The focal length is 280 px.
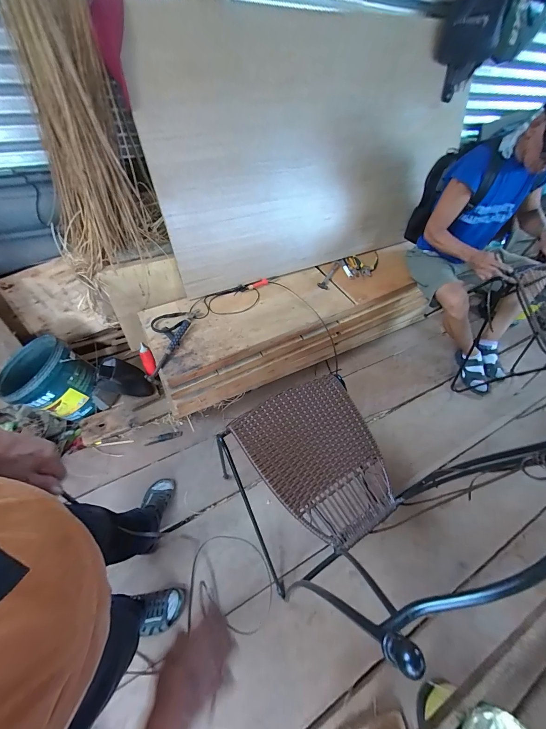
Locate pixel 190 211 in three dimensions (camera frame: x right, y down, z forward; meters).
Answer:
(-0.345, -0.639, 1.155)

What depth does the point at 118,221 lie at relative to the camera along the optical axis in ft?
3.619

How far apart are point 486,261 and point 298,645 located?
5.129ft

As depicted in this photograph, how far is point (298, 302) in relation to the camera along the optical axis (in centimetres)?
133.5

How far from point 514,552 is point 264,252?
1.598 meters

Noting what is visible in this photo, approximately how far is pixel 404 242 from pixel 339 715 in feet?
6.685

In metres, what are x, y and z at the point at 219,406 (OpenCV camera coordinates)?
(-0.261, 0.203, 1.370)

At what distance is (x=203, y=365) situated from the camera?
3.632 feet

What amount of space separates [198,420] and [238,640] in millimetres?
770

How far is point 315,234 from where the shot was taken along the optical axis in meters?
1.466

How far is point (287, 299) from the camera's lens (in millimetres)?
1352

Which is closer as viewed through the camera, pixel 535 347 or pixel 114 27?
pixel 114 27

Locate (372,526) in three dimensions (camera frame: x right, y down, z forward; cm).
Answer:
(24.3, 39.1, 68.0)

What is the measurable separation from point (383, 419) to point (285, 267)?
920mm

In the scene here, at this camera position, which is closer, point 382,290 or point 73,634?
point 73,634

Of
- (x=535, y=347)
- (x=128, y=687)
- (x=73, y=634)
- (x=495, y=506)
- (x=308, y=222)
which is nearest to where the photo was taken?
(x=73, y=634)

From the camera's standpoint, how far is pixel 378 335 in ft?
5.428

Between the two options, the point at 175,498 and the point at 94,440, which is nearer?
the point at 175,498

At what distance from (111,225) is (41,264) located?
0.389 m

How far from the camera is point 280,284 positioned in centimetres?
142.2

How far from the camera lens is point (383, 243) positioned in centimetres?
166.2

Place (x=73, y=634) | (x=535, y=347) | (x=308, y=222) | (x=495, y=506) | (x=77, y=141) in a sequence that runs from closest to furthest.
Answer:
1. (x=73, y=634)
2. (x=77, y=141)
3. (x=495, y=506)
4. (x=308, y=222)
5. (x=535, y=347)

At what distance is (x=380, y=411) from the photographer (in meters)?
1.402
